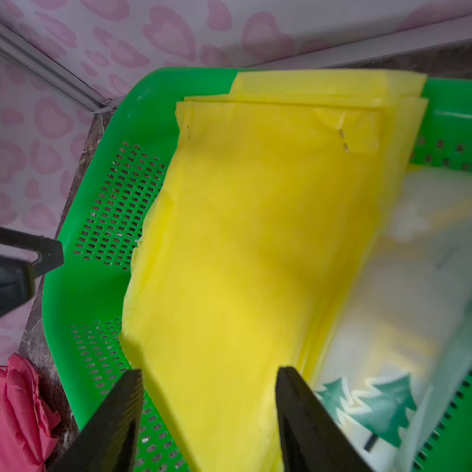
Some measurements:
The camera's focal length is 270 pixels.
Prompt: In this wrist-cam shot, is the yellow sheet at (269, 211) right of the fingers?
Response: yep

Prompt: How far ahead of your fingertips is the yellow sheet at (269, 211), counting only the way the gripper faces in inches? Reply in plain English.
Response: The axial distance from the jaws to the yellow sheet at (269, 211) is 3in.

